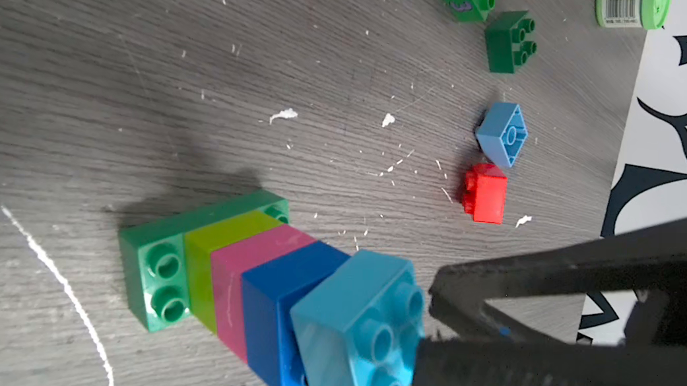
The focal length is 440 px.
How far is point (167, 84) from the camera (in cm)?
16.4
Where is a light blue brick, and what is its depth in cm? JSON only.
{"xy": [503, 131], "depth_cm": 30.9}
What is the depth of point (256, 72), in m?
0.190
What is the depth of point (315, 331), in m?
0.109
